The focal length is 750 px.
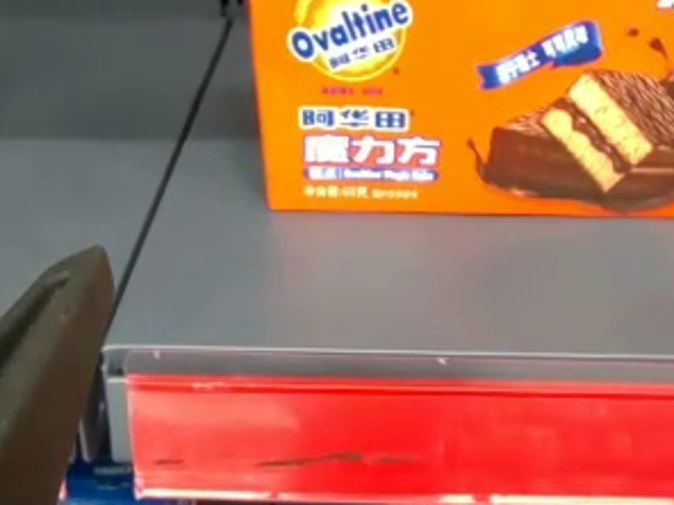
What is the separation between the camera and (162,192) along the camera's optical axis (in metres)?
0.317

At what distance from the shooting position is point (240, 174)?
1.062 ft

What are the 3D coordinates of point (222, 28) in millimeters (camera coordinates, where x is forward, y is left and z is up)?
(460, 69, 135)

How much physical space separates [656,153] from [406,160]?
0.298ft

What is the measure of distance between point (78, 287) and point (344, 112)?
6.94 inches

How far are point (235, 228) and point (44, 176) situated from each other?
0.317 ft

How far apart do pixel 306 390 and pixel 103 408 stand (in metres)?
0.067

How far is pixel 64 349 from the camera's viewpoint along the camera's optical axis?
0.102 m

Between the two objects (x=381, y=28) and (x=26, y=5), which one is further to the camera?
(x=26, y=5)

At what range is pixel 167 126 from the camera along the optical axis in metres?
0.360

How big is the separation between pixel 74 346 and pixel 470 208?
0.208m

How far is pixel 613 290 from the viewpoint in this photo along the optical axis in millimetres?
254

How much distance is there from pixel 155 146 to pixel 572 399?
0.216m

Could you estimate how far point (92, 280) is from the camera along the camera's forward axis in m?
0.113

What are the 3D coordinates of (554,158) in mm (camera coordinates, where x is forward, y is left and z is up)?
(274, -80, 34)

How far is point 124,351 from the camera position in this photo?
0.234 m

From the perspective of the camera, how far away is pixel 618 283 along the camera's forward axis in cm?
25.7

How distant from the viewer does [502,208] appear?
28.8 centimetres

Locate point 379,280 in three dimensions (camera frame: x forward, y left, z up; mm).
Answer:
(262, -15, -10)

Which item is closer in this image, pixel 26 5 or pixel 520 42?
pixel 520 42
